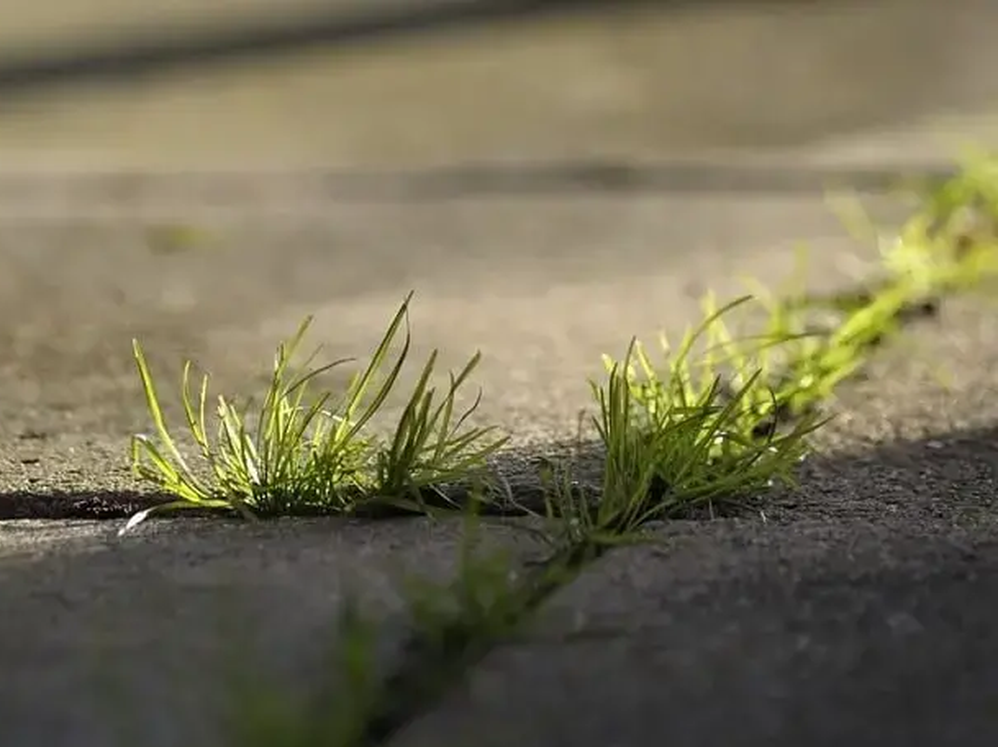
### Camera distance of the clump of grass at (317, 439)? Answer in a sentence.
By my estimate, the clump of grass at (317, 439) is 0.705 meters from the camera.

### How long does the clump of grass at (317, 439) measure from end to end? Answer in a sentence.
Based on the photo, the length of the clump of grass at (317, 439) is estimated at 0.120 meters.

